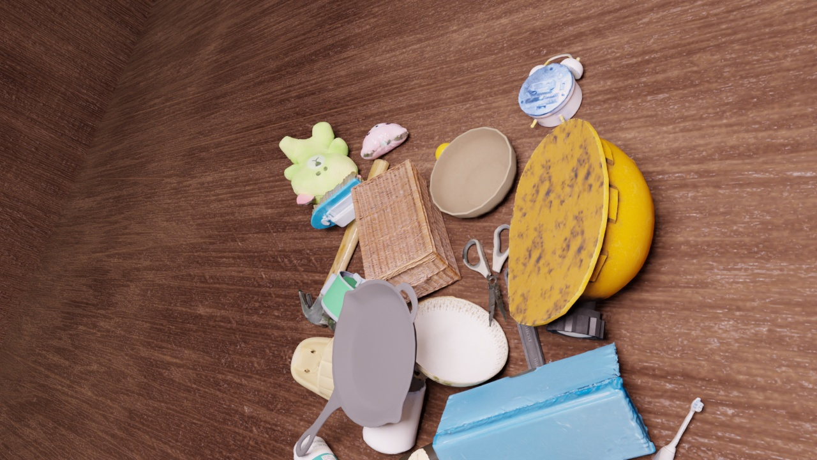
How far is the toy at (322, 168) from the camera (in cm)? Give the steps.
Opposite edges: (286, 136), (317, 202)
True size ≈ 14.8 cm
Size in pixels = √((317 - 286)² + (202 - 136)²) = 73 px
Focal length ≈ 590 px
Distance = focal length × true size / size in pixels = 590 × 14.8 / 73 = 119.6 cm
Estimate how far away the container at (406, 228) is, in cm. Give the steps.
Opposite edges: (382, 173), (419, 297)
True size ≈ 20.6 cm
Size in pixels = √((419 - 382)² + (297 - 173)²) = 129 px
Distance = focal length × true size / size in pixels = 590 × 20.6 / 129 = 94.2 cm
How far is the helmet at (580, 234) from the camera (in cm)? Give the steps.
Opposite edges: (568, 120), (566, 313)
True size ≈ 23.5 cm
Size in pixels = √((568 - 566)² + (313 - 120)²) = 193 px
Distance = focal length × true size / size in pixels = 590 × 23.5 / 193 = 71.8 cm
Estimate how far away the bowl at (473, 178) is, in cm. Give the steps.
Opposite edges: (473, 128), (473, 217)
True size ≈ 14.1 cm
Size in pixels = 217 - 128 = 89 px
Distance = focal length × true size / size in pixels = 590 × 14.1 / 89 = 93.5 cm
